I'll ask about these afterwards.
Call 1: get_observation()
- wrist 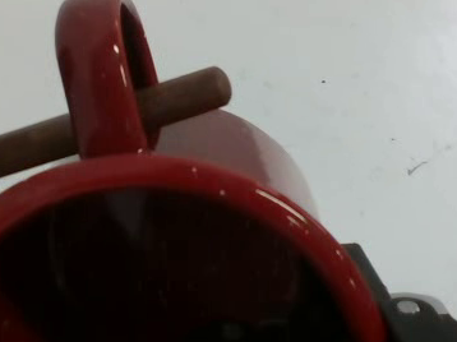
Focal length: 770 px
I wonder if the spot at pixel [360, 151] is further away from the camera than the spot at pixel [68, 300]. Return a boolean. True
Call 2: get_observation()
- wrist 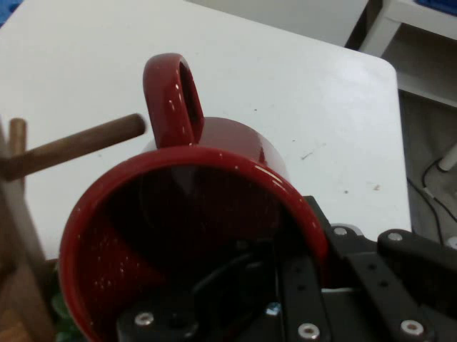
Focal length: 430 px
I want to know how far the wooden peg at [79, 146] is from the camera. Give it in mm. 173
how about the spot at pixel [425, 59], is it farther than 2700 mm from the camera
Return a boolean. False
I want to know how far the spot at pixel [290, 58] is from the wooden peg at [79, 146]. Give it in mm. 567
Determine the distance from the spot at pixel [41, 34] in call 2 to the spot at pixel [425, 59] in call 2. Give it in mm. 1157
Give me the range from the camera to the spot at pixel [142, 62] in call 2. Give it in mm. 610
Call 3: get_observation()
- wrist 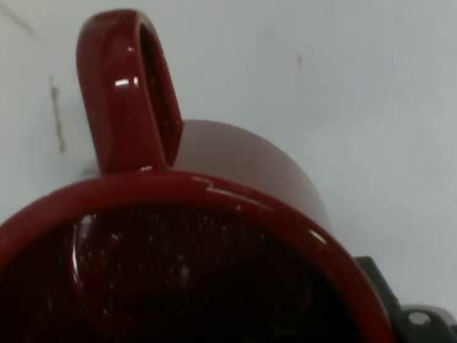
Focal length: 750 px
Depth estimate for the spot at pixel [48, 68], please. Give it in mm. 285
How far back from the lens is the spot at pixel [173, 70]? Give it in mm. 274
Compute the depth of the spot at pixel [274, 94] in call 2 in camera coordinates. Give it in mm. 634
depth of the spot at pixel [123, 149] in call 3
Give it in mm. 144
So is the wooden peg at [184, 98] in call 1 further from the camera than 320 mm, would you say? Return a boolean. False
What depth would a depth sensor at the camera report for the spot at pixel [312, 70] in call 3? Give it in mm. 263
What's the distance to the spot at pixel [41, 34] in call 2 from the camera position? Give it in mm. 595
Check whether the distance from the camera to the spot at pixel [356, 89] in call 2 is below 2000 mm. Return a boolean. True
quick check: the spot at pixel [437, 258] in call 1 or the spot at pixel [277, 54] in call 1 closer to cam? spot at pixel [437, 258] in call 1
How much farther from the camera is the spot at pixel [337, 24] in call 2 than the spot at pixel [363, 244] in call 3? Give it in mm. 874
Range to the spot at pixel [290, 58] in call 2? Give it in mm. 691
